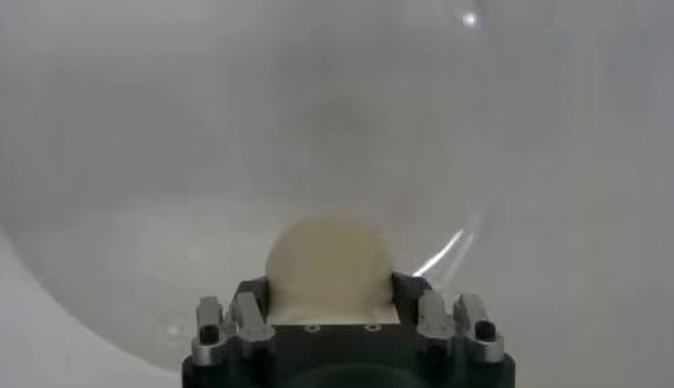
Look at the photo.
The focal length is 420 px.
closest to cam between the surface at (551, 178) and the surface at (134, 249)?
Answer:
When the surface at (551, 178) and the surface at (134, 249) are compared by distance to the camera, the closer is the surface at (134, 249).
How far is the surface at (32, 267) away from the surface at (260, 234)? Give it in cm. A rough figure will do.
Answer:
The straight-line distance between the surface at (32, 267) and the surface at (260, 234) is 13 cm.
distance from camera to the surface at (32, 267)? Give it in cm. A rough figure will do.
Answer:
The distance from the camera to the surface at (32, 267) is 23 cm.
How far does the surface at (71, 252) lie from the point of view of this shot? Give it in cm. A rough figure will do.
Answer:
The range from the camera to the surface at (71, 252) is 24 cm.
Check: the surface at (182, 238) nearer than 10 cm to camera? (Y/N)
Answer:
N
